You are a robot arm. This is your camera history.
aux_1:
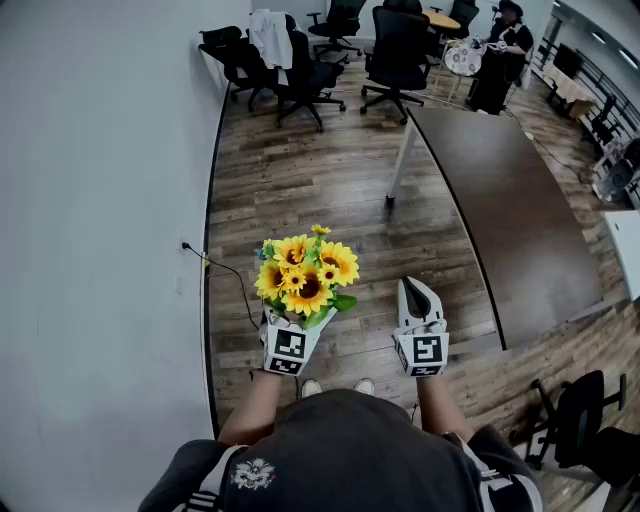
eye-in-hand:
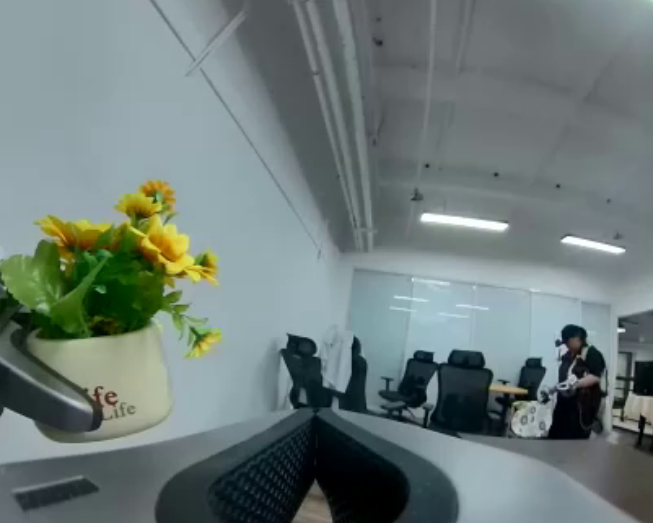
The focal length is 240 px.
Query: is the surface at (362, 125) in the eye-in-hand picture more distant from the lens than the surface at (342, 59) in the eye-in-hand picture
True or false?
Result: True.
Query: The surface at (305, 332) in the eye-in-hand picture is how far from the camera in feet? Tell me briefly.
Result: 9.8 feet from the camera.
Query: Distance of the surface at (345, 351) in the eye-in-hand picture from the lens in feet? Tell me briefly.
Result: Roughly 5.5 feet from the viewpoint.
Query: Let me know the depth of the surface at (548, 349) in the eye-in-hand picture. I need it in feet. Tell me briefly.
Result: Looks like 11.3 feet.
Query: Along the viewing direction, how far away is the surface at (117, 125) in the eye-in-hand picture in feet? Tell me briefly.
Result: Roughly 2.2 feet from the viewpoint.
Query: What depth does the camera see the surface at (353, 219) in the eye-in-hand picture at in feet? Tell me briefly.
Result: 11.7 feet.
